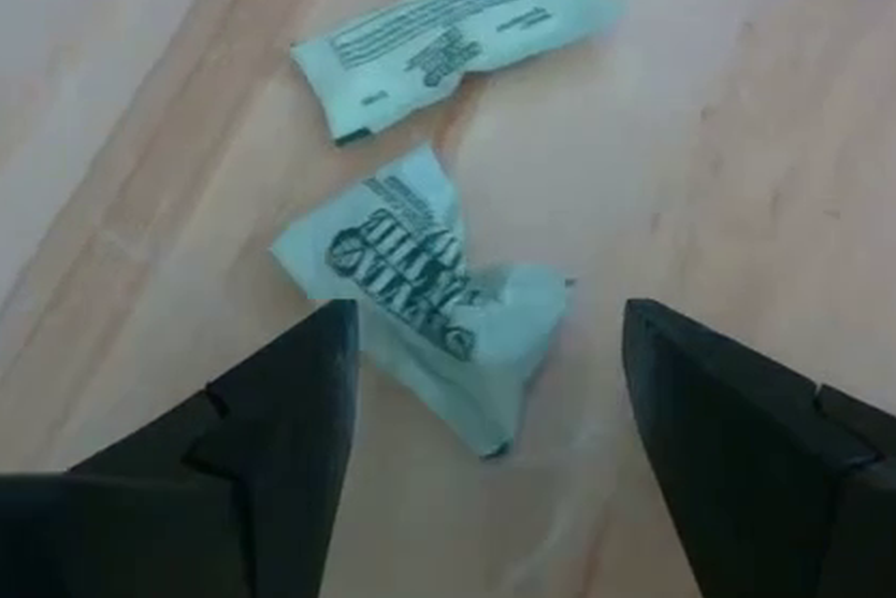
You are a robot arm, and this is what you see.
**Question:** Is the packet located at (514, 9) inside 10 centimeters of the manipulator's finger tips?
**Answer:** yes

